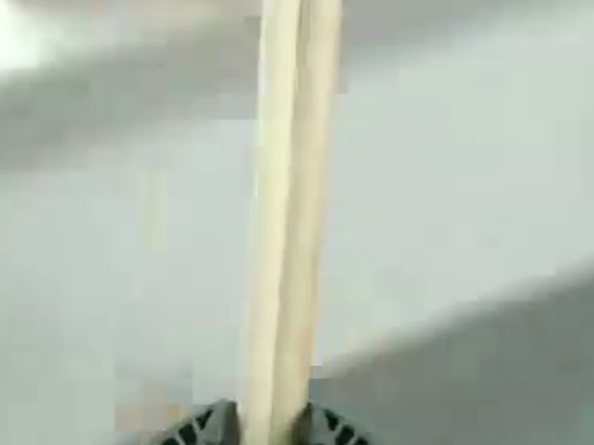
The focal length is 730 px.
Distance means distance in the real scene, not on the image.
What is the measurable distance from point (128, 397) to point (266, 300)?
36.3 cm

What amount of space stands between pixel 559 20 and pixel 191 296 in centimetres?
30.2

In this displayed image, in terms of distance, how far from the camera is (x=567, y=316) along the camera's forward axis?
1.695 feet

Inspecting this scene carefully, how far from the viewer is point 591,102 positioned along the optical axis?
0.531m

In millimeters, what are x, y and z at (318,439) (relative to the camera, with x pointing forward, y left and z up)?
(114, -3, -35)

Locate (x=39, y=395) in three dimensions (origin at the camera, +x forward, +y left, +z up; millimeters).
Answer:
(439, 155, -105)

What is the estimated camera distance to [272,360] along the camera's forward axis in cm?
12.5

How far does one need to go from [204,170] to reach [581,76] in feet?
0.934

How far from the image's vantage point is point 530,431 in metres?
0.448

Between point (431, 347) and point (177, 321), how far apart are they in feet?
0.609

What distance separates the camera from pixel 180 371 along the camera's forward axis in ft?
1.515

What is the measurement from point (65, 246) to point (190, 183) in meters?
0.075

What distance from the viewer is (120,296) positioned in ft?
1.388

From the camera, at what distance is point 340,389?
500 millimetres

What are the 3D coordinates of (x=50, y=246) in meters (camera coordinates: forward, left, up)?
(0.396, 0.132, -0.013)

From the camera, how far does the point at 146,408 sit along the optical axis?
1.536 feet

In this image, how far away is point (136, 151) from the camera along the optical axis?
39.1cm
